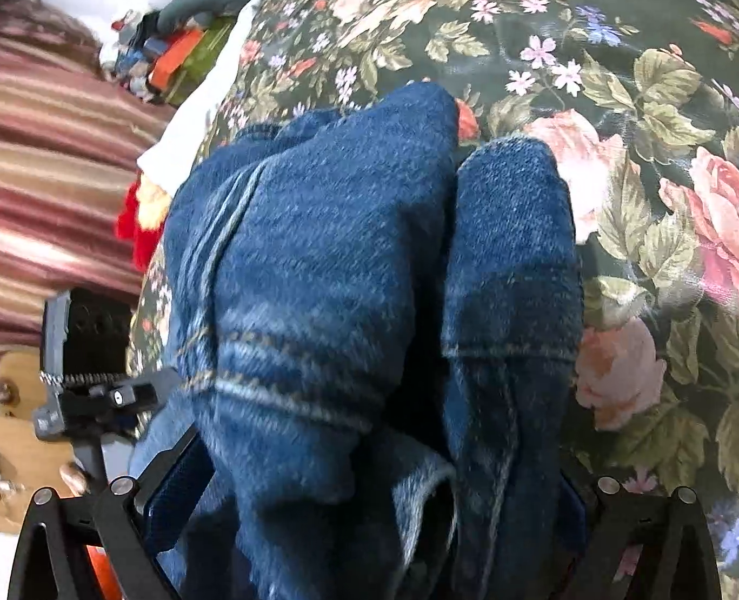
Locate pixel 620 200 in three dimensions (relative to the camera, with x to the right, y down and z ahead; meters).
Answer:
(0.081, -0.033, 0.081)

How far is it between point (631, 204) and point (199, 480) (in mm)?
160

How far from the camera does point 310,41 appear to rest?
31.4 cm

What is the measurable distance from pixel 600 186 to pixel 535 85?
0.047 meters

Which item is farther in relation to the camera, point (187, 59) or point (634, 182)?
point (187, 59)

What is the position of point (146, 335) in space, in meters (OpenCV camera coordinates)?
(-0.299, 0.044, 0.373)

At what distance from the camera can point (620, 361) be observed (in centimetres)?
8.1

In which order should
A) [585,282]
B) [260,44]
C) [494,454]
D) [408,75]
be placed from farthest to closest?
[260,44] → [408,75] → [585,282] → [494,454]

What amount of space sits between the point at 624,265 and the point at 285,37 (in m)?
0.464

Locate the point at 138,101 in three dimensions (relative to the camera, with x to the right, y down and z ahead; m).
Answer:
(-1.205, -1.071, 1.204)

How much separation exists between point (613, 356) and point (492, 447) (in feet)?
0.188

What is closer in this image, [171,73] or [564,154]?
[564,154]

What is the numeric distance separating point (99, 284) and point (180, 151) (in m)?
1.366

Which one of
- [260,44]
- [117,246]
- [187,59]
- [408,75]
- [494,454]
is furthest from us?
[117,246]

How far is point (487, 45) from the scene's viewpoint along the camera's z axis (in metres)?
0.103

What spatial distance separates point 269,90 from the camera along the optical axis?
0.356 metres

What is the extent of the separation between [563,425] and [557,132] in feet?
0.335

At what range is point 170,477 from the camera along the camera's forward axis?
6.6 centimetres

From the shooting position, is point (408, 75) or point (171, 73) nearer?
point (408, 75)

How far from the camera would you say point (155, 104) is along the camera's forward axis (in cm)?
123.5

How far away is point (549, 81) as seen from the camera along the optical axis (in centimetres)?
9.2

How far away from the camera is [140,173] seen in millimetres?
558

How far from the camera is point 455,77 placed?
11.6cm
